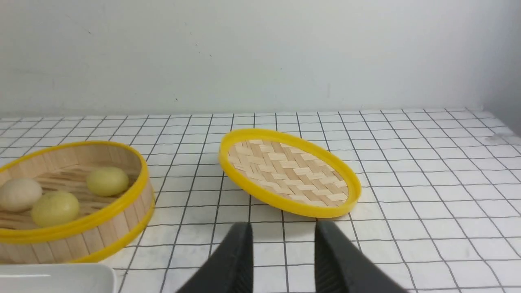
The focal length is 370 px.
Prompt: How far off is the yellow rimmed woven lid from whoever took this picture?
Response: ~22.8 inches

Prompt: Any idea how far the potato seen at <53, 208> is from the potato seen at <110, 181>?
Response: ~3.1 inches

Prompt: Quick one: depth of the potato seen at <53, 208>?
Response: ~18.1 inches

